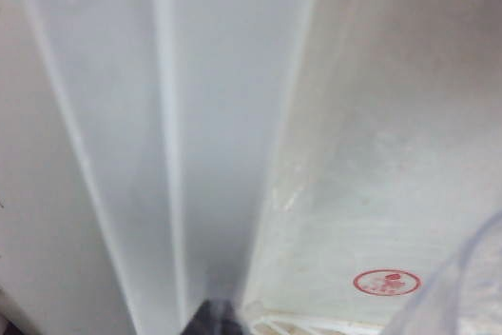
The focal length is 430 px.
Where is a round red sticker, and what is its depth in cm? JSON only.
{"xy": [387, 282], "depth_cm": 17.2}
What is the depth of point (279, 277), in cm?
17.6
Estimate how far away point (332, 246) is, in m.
0.157
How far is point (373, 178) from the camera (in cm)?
12.5
